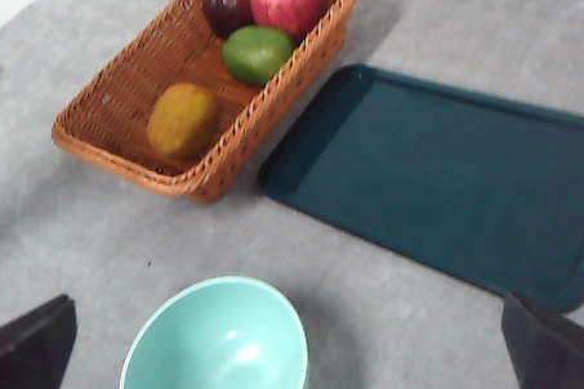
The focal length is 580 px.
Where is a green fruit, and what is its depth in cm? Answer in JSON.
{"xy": [257, 52], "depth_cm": 52.0}
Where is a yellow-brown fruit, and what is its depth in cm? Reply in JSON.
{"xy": [183, 117], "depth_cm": 50.9}
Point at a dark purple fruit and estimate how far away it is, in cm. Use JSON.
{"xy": [228, 1], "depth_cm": 56.6}
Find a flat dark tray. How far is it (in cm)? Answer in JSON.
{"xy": [460, 180], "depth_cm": 44.4}
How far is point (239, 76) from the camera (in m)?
0.546
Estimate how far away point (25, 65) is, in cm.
72.9
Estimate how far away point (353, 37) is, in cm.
58.5
